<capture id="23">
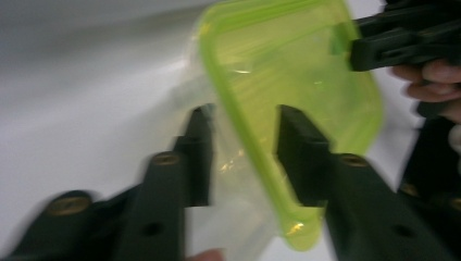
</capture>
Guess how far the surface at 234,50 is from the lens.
16.9 centimeters.

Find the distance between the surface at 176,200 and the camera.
5.8 centimeters.

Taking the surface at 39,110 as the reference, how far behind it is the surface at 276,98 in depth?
8.2 centimeters.

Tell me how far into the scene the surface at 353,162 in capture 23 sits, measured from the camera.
7.6 centimeters.

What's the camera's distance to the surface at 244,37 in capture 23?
17.4 centimeters.

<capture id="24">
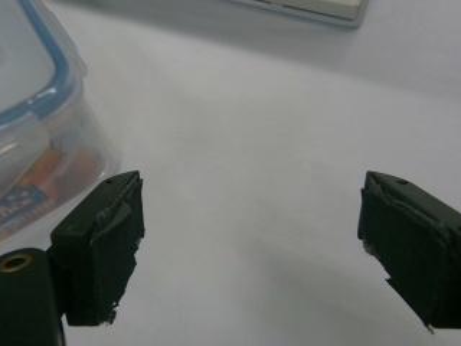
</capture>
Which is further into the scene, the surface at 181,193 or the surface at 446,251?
The surface at 181,193.

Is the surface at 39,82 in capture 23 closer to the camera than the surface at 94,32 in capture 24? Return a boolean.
True

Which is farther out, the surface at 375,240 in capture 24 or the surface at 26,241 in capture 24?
The surface at 26,241 in capture 24.

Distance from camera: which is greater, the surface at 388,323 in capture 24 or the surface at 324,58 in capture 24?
The surface at 324,58 in capture 24.

